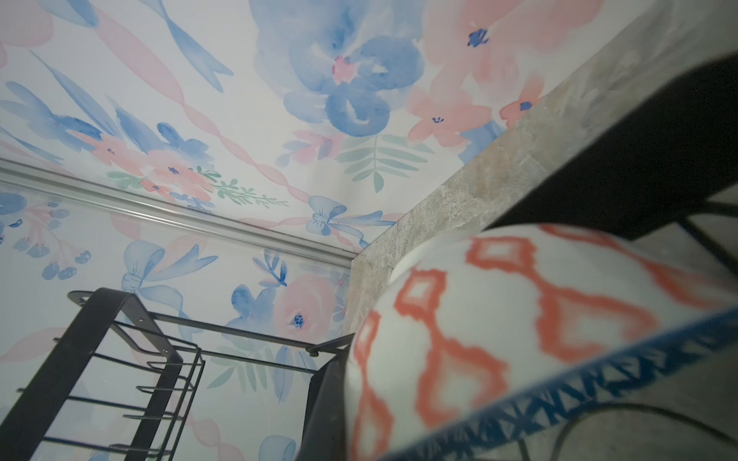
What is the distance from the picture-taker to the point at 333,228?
484 millimetres

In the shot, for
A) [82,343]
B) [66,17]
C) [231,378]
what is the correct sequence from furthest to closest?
[231,378] → [66,17] → [82,343]

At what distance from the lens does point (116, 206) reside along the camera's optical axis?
0.473 metres

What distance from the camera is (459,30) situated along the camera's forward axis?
0.571 feet

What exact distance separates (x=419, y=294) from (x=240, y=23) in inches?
9.11

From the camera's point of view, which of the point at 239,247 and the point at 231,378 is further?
the point at 239,247

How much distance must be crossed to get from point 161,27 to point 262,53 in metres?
0.082

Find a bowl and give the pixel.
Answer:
(519, 319)

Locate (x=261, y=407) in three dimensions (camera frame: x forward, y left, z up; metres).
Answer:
(0.461, 0.156, -0.295)

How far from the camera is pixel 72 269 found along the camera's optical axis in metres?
0.440

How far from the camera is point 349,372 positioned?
2.88 inches

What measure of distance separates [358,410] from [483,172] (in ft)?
0.712

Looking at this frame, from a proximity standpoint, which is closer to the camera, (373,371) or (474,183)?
(373,371)

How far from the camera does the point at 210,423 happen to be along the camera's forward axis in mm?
432

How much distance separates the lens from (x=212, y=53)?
0.221m

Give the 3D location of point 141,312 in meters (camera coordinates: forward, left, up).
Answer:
(0.182, 0.146, -0.054)

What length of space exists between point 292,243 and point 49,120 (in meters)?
0.379

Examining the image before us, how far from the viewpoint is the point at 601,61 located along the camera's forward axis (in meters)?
0.151
